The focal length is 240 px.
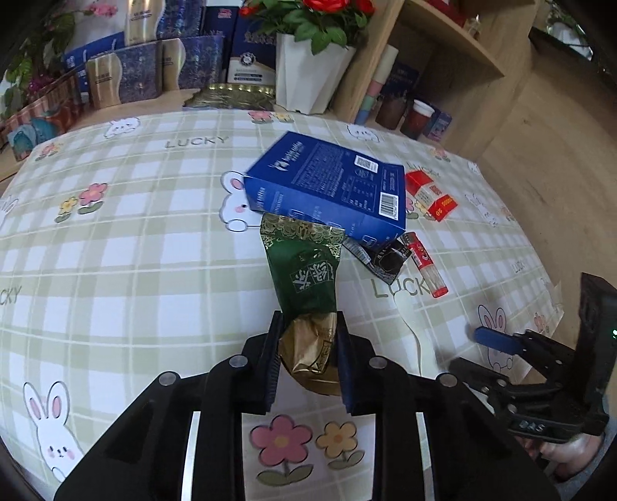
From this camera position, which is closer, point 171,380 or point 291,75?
point 171,380

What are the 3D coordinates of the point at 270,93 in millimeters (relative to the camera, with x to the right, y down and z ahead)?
(-99, -437, 526)

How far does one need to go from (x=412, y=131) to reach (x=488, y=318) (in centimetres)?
56.2

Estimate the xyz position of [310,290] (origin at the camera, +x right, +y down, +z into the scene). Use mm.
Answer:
(2, 17, 114)

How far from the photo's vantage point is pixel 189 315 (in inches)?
6.22

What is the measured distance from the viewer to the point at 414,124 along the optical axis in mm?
554

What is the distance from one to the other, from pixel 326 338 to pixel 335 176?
0.167m

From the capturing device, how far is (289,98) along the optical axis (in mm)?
445

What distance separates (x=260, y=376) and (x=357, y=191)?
18.7 cm

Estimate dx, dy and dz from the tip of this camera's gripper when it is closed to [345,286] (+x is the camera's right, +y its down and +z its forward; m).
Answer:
(0.034, -0.007, 0.077)

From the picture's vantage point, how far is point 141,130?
0.277 m

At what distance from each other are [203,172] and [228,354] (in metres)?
0.206

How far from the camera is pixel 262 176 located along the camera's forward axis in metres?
0.201

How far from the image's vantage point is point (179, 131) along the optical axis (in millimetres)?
290

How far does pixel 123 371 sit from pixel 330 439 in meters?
0.156

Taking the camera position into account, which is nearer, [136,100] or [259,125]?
[259,125]

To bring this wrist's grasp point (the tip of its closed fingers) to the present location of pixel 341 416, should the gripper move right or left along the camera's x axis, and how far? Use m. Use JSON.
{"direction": "right", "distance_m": 0.025}

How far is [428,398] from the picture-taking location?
0.060 metres

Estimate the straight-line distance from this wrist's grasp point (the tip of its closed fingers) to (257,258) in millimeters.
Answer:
90

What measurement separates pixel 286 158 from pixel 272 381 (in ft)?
0.676

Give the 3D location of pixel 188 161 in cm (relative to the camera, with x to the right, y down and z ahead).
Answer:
(-14.8, -11.9, 25.4)

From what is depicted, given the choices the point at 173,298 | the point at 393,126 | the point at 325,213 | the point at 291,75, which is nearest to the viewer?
the point at 173,298

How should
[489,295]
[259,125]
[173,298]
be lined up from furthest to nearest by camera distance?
[259,125]
[489,295]
[173,298]

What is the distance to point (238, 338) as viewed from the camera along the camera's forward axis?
15.9 cm

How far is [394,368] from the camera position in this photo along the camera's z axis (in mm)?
73

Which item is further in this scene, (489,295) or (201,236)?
(489,295)

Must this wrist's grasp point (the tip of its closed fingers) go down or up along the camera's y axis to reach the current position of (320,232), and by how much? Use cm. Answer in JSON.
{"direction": "up", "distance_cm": 4.7}
